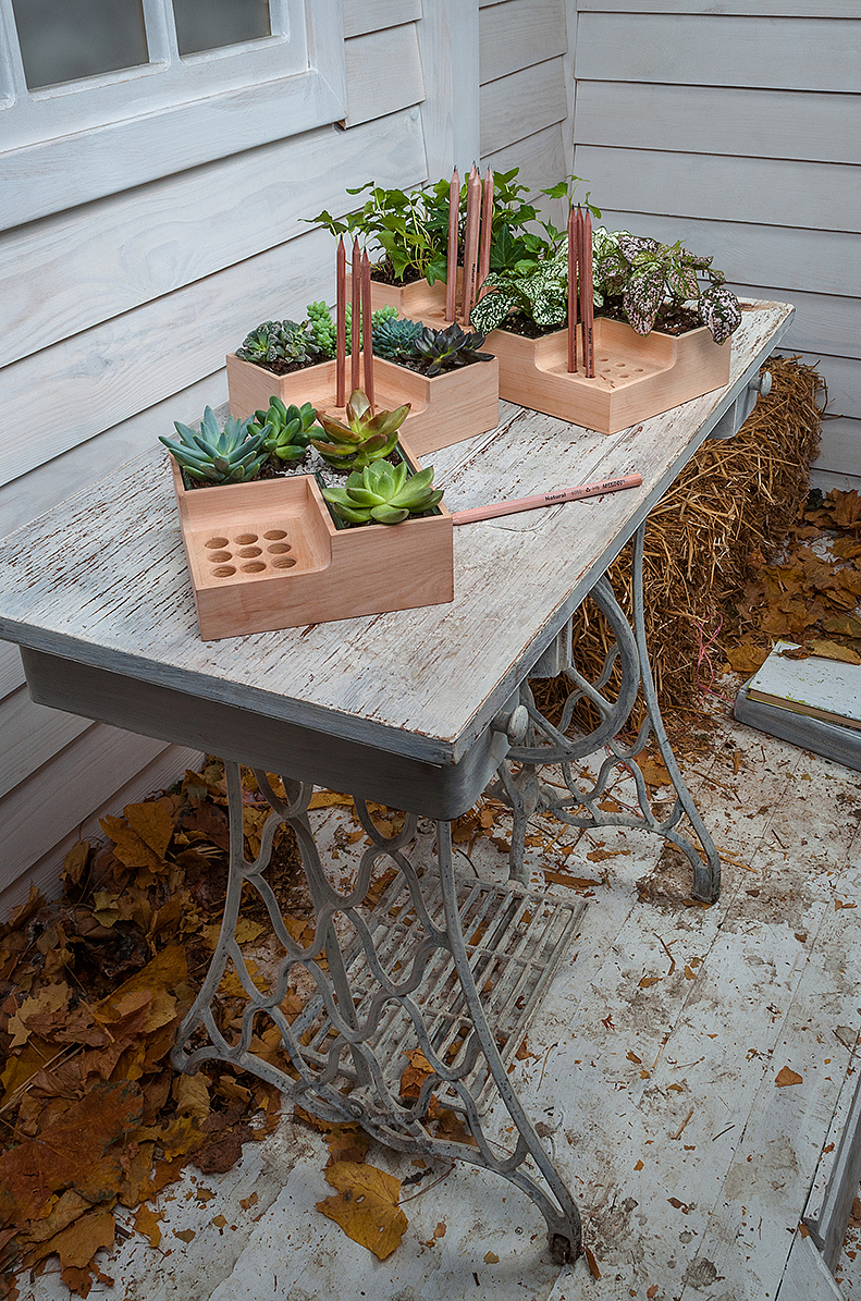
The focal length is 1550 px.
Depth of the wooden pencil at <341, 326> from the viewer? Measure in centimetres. about 141.4 centimetres
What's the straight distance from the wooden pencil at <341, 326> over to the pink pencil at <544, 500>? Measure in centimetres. about 25.3 centimetres
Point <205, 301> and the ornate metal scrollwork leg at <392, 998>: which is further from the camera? point <205, 301>
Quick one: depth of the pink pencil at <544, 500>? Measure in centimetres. about 135.0 centimetres
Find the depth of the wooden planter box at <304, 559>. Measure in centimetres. about 123.1 centimetres
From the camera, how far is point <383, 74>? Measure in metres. about 1.950 metres
